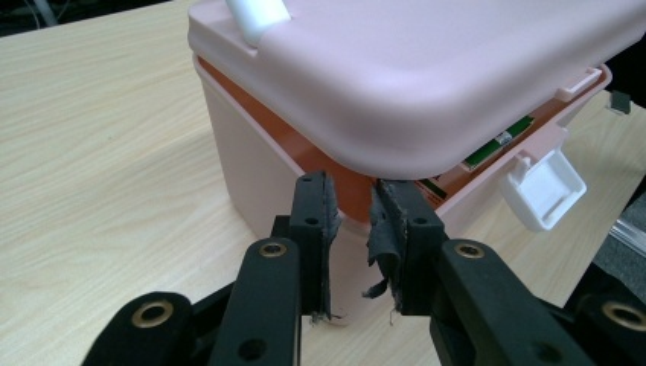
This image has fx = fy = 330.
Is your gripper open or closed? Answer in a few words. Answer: Slightly open, nearly closed
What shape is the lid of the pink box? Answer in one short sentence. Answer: The lid is roughly rectangular with rounded corners.
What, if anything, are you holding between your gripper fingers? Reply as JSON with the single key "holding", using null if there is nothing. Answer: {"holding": null}
Next: the white latch seen at (x=543, y=186) or the lid seen at (x=427, y=78), which is closer to the camera? Answer: The lid.
The surface at (x=451, y=148) — depth? (Unit: millimeters) Answer: 97 mm.
Please give distance of the white latch seen at (x=543, y=186) from the lid seen at (x=427, y=78). (Unit: millimeters) Answer: 117 mm.
